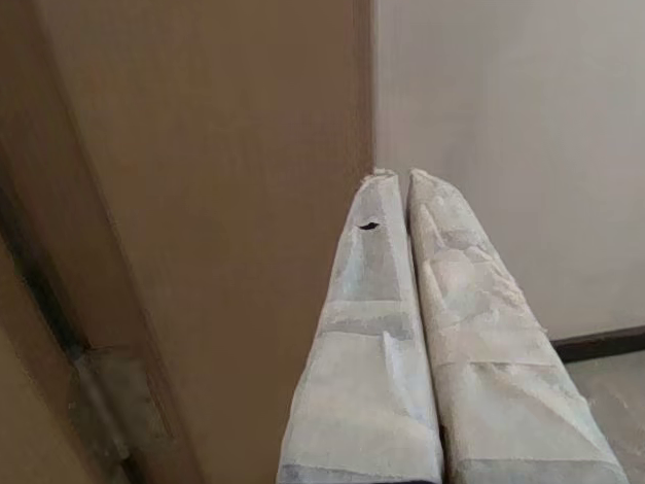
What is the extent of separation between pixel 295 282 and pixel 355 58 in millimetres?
198

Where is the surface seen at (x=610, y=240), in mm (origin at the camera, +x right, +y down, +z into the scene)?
(358, -2, 814)

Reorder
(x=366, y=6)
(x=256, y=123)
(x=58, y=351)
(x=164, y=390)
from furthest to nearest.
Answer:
(x=164, y=390) → (x=58, y=351) → (x=256, y=123) → (x=366, y=6)

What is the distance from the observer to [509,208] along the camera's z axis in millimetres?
752

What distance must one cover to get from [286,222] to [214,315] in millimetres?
112

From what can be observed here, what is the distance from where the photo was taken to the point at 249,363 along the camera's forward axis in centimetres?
60.3

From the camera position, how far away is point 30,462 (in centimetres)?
56.2

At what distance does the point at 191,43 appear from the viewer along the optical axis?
0.393 meters

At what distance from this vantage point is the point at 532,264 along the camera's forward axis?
32.42 inches

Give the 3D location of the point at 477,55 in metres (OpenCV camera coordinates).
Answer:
(0.145, -0.173, 0.609)

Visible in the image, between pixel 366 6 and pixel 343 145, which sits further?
pixel 343 145

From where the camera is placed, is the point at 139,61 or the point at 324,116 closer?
the point at 139,61

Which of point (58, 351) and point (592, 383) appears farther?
point (592, 383)

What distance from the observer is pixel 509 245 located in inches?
31.18

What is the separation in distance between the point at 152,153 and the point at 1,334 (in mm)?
161

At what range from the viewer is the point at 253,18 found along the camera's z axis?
38.7cm

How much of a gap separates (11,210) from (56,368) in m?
0.135

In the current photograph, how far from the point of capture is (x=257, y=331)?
1.885 ft

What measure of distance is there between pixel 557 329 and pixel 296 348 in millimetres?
483

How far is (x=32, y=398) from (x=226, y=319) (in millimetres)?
156

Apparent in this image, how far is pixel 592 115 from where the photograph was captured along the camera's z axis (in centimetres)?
67.7

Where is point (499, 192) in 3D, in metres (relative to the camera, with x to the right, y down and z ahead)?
(0.197, -0.055, 0.733)

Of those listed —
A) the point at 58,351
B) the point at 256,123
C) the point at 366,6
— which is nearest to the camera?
the point at 366,6
